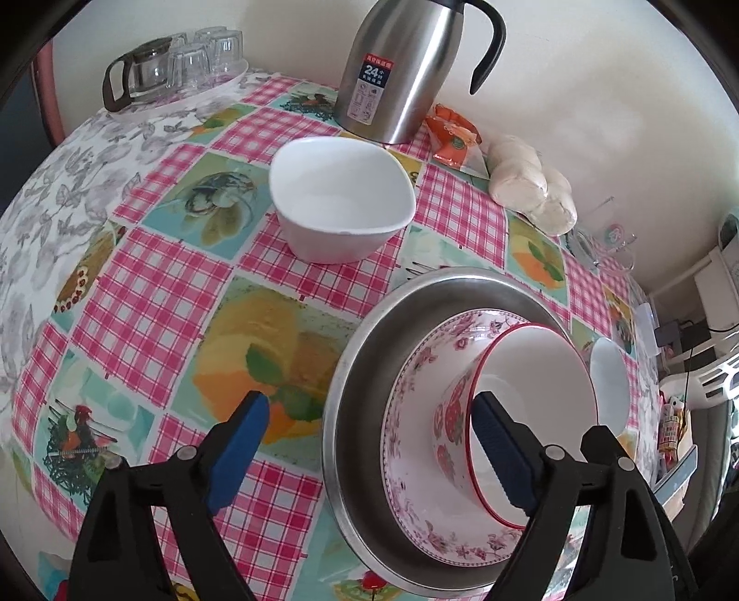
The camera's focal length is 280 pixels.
- Tell me the distance from the viewpoint to the point at (416, 85).
- About 24.7 cm from the camera.
- What depth would a depth sensor at the camera report for the point at (489, 415)?
- 9.8 cm or so.
- Measure how much further back the point at (406, 534) is relative to the point at (530, 458).
- The gap is 4.8 cm.
- Out of the point at (481, 326) and the point at (453, 262), which one is the farther away?
- The point at (453, 262) is the farther one.
- the depth at the point at (405, 278)?
- It's about 24.9 cm away.
- how far away is the point at (489, 415) from the point at (406, 534)
- That's roughly 8.4 cm.
- Quick check: how far is the point at (405, 278) from the point at (481, 326)?
- It's about 8.6 cm.
